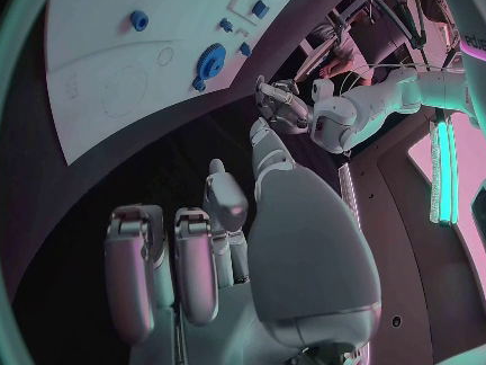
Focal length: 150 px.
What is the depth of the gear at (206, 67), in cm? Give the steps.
Physical size ≈ 7.8 cm
Endpoints: (193, 86), (223, 46)
Apparent size = √((223 - 193)² + (86 - 46)²) = 50 px
Depth = focal length · physical size / apparent size = 150 · 7.8 / 50 = 23.4 cm
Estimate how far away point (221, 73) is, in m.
0.30
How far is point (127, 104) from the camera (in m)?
0.14
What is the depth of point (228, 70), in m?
0.31
